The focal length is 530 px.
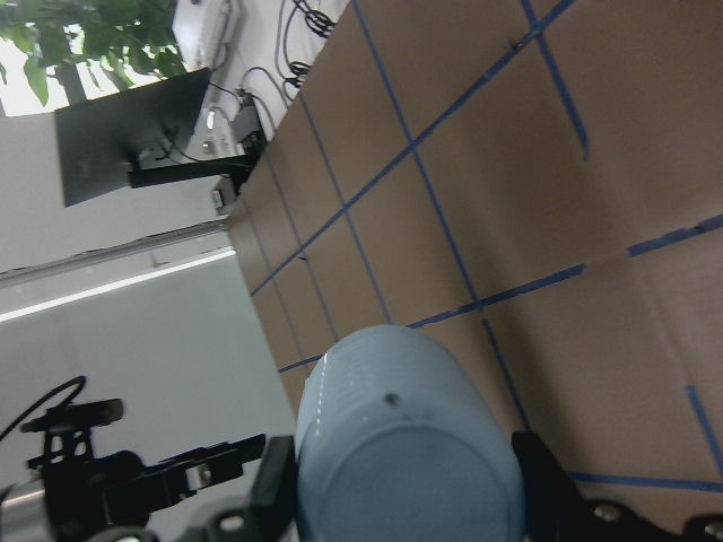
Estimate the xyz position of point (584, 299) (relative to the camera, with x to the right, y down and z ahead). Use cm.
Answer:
(23.8, 3.1, 56.6)

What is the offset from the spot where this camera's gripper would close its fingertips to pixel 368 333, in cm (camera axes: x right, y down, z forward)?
(-1.0, -3.6, 1.8)

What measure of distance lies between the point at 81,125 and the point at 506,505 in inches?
47.34

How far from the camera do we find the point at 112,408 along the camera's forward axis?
50.5cm

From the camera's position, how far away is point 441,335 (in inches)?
31.72

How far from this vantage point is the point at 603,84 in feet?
1.57

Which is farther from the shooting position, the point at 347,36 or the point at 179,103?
the point at 179,103

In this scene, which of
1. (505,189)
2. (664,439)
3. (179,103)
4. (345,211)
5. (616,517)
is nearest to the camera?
(616,517)

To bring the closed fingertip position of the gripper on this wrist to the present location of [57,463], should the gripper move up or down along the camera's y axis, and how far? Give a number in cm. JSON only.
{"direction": "down", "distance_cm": 10.9}

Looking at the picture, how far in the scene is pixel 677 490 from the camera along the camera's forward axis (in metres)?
0.54

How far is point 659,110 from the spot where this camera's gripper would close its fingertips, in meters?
0.42

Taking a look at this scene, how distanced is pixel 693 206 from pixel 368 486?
43.8 centimetres

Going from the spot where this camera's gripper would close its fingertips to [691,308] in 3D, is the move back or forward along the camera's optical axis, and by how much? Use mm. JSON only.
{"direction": "forward", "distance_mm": 311}

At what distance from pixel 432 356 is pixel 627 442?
51.8 cm

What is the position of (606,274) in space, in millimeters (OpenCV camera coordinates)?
(247, 4, 536)

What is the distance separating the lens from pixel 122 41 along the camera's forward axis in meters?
2.13

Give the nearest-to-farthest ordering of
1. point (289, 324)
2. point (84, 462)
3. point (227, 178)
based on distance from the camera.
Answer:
point (84, 462)
point (289, 324)
point (227, 178)

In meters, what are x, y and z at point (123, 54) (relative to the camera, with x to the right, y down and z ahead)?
(-0.987, -0.890, 2.153)

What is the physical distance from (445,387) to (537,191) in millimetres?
488

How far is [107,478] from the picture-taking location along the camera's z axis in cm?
43.4

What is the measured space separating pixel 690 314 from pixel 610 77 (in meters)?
0.23

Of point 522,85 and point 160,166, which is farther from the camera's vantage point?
point 160,166

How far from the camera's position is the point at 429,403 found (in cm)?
12.7

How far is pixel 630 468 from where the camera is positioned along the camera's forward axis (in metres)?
0.58

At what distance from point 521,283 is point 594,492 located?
0.881ft

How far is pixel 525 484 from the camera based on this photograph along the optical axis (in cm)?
13.6

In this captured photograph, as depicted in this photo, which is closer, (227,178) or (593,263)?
(593,263)
